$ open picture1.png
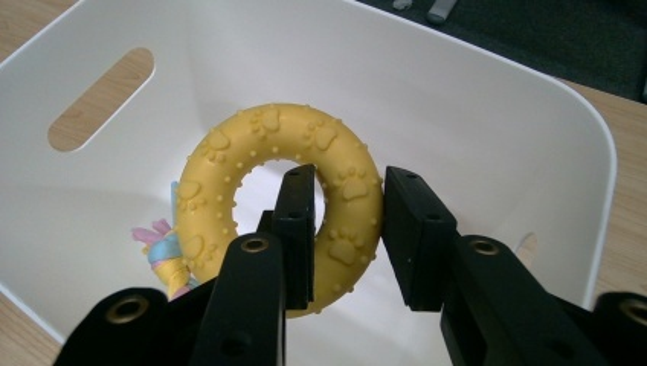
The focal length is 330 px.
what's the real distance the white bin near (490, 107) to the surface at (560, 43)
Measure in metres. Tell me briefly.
~1.397 metres
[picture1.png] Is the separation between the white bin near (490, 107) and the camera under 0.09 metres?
nope
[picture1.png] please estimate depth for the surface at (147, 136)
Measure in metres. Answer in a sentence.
It's about 0.250 metres away.
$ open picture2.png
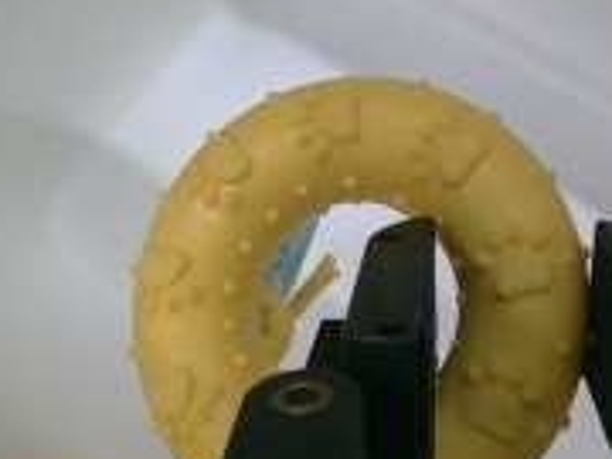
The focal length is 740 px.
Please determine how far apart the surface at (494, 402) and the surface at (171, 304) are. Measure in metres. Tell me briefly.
Roughly 0.046 metres in a straight line.
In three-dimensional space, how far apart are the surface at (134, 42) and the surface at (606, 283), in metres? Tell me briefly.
Close to 0.220 metres.
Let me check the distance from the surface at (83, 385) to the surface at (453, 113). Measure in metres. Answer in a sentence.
It comes to 0.185 metres.
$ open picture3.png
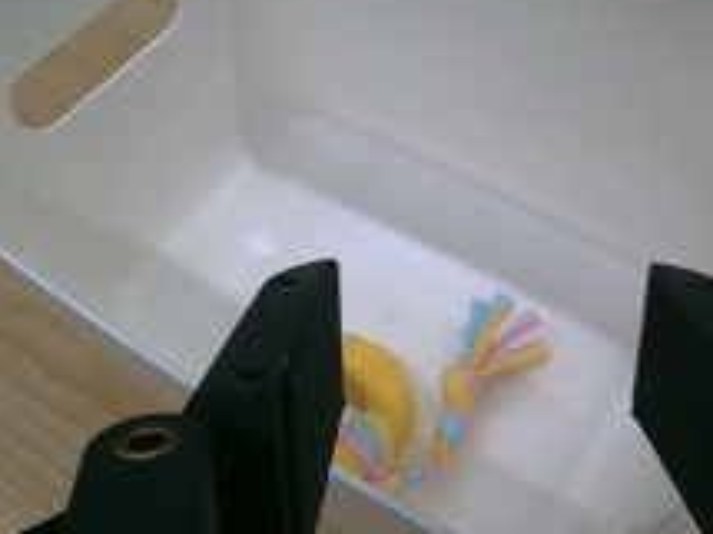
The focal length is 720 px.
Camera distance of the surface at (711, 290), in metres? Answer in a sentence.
Its depth is about 0.090 metres.
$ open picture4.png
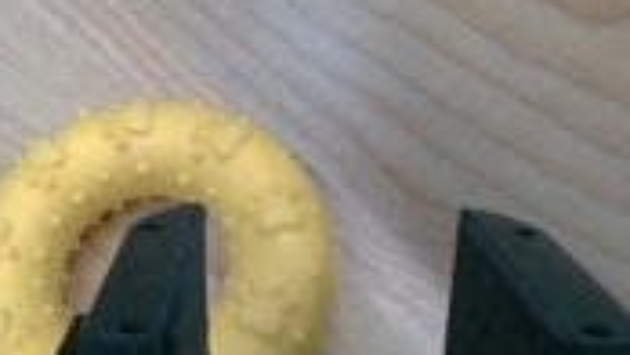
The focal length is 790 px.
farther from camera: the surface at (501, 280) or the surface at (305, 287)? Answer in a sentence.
That would be the surface at (305, 287).
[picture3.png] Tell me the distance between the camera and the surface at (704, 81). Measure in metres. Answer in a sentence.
That's 0.233 metres.
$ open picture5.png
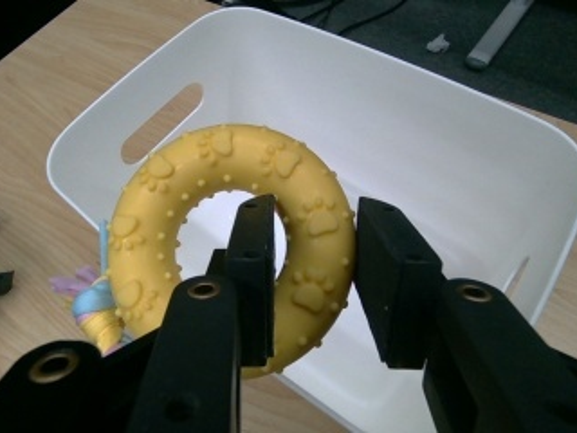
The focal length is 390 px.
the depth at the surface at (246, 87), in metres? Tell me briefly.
Approximately 0.326 metres.
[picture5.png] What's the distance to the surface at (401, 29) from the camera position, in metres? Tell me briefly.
Roughly 1.447 metres.
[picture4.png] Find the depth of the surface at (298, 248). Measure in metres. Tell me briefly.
Depth: 0.132 metres.
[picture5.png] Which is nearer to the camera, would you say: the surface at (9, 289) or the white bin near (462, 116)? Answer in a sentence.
The white bin near (462, 116) is the nearer one.
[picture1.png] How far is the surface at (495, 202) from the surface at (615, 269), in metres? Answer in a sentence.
I'd say 0.130 metres.
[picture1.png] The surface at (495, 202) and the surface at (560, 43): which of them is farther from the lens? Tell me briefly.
The surface at (560, 43), I'd say.
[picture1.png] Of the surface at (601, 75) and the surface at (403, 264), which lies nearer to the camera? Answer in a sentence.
The nearer one is the surface at (403, 264).
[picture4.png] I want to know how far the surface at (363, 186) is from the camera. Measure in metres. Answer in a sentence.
I'd estimate 0.158 metres.
